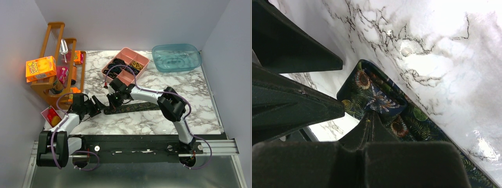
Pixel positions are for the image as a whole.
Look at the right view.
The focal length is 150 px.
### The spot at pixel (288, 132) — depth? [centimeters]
10.9 centimeters

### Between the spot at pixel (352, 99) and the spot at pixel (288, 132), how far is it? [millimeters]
57 millimeters

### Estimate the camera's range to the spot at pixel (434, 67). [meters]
0.126 meters

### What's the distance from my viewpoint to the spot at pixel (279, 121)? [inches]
4.1 inches

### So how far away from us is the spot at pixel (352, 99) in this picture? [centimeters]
14.2 centimeters

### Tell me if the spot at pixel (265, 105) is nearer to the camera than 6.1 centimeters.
no

